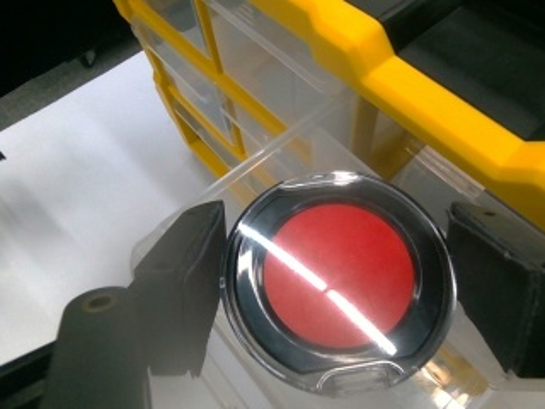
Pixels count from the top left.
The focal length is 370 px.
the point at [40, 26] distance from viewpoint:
137 cm
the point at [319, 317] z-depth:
9 cm
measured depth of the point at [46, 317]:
42 cm
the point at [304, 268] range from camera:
9 cm
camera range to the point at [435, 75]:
12 cm
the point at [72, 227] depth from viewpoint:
46 cm
